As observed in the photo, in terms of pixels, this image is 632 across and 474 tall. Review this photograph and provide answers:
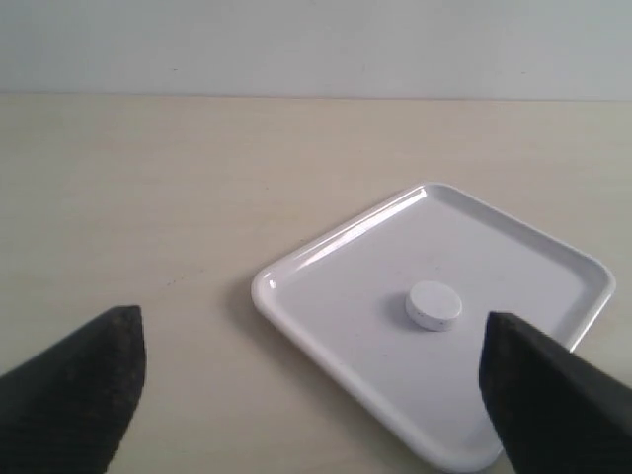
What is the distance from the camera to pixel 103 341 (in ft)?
0.320

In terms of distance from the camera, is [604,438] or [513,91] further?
[513,91]

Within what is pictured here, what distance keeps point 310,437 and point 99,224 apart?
0.853 ft

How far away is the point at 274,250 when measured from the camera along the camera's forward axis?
1.357 feet

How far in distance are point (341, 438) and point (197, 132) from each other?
40.2 cm

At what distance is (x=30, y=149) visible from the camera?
513 millimetres

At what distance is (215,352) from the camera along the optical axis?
0.324 meters

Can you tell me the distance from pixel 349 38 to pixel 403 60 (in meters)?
0.088

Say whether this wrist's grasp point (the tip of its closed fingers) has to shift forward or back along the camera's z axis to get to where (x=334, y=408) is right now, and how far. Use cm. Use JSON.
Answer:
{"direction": "forward", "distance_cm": 17.9}

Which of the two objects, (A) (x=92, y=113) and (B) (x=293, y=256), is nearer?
(B) (x=293, y=256)

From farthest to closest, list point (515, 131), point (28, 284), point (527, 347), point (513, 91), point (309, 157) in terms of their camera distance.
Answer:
point (513, 91) > point (515, 131) > point (309, 157) > point (28, 284) > point (527, 347)

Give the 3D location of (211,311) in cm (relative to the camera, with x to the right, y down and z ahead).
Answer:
(-7.4, 7.0, 35.3)

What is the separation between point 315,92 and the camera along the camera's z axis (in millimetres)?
695

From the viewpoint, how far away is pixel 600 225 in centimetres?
49.2

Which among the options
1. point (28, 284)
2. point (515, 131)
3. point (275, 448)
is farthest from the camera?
point (515, 131)

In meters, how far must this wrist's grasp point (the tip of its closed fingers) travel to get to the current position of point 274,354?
0.218

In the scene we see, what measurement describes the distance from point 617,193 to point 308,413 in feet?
1.483

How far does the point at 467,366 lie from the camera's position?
331mm

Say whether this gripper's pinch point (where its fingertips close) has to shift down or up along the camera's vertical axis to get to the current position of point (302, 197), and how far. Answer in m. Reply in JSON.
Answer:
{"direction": "up", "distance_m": 0.050}

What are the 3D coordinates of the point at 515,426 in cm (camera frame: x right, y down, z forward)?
(4.3, 4.4, 10.3)

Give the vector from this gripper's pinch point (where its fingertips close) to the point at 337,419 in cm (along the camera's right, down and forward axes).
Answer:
(1.2, 9.1, 17.4)

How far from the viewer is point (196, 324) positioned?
34.2 cm

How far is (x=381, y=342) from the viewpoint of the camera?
1.120 ft

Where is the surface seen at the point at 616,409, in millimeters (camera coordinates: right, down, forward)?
(47, 30, 77)

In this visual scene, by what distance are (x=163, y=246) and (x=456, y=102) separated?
51.0cm

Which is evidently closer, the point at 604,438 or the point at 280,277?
the point at 604,438
